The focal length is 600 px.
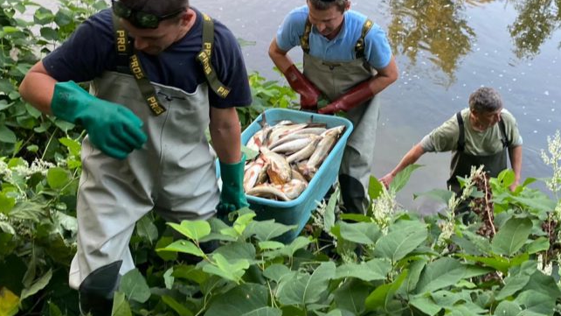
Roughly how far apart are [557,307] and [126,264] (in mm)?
1613

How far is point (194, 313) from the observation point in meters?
1.92

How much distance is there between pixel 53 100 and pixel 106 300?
2.47 ft

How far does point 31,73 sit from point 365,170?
7.66 ft

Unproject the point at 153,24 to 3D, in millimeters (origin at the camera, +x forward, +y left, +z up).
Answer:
(2181, 449, 474)

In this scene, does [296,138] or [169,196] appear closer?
[169,196]

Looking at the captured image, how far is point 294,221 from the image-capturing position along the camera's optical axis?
312 cm

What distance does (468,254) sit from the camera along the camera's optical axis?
72.2 inches

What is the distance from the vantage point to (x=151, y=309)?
7.00 feet

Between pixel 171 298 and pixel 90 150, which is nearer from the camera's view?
pixel 171 298

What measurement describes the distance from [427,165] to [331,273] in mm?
4163

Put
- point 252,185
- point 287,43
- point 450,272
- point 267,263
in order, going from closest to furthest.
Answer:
1. point 450,272
2. point 267,263
3. point 252,185
4. point 287,43

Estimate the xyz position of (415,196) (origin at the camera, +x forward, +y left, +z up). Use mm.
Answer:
(2942, -665, -190)

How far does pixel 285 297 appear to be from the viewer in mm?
1619

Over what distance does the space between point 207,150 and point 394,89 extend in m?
4.21

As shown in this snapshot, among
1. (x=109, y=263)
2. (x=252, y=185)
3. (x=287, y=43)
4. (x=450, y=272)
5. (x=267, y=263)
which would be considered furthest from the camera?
(x=287, y=43)

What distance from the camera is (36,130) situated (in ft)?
12.6

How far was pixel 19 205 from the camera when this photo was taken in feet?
7.84

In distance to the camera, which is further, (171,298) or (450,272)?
(171,298)

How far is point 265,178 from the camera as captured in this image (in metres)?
3.34

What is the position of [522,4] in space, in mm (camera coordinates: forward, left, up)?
(8449, -3532, 2233)

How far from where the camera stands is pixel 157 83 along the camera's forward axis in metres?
2.36

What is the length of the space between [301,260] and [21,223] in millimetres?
1093
